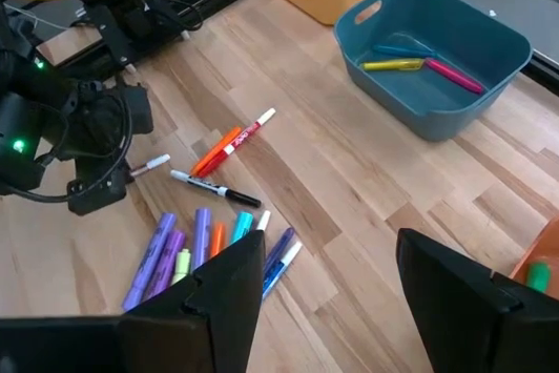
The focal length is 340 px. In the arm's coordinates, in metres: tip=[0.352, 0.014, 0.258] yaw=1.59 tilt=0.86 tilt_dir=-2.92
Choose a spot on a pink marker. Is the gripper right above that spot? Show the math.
Pink marker: pixel (458, 78)
Going straight down, the gripper lands at: (373, 322)
Error right in the picture ~ 0.137 m
Error up in the picture ~ 0.294 m
Picture right, in the arm's axes = (cos(yaw), sin(yaw)) = (cos(1.59), sin(1.59)) = (-0.019, 1.000)
Picture up, in the arm's axes = (-sin(yaw), cos(yaw)) = (-1.000, -0.019)
Move = error right * picture right + error up * picture up = 0.137 * (-0.019, 1.000) + 0.294 * (-1.000, -0.019) = (-0.297, 0.131) m
Target = tip + move = (0.352, 0.014) + (-0.297, 0.131) = (0.055, 0.145) m
Distance to move = sqrt((-0.297)**2 + 0.131**2) = 0.325 m
Lined up (within 0.02 m)? 0.325 >= 0.02, so no
